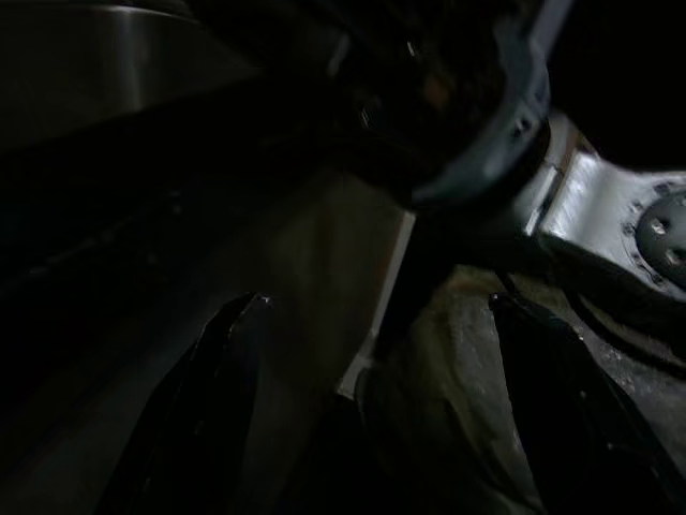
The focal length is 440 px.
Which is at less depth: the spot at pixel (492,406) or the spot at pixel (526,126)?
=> spot at pixel (526,126)
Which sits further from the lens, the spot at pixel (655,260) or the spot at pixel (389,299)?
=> spot at pixel (389,299)
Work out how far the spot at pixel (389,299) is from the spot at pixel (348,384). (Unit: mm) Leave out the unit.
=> 187
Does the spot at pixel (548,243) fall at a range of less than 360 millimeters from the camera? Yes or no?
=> Yes.
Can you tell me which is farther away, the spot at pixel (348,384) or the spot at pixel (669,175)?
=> spot at pixel (348,384)
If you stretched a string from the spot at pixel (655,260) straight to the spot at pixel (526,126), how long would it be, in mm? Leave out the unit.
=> 69
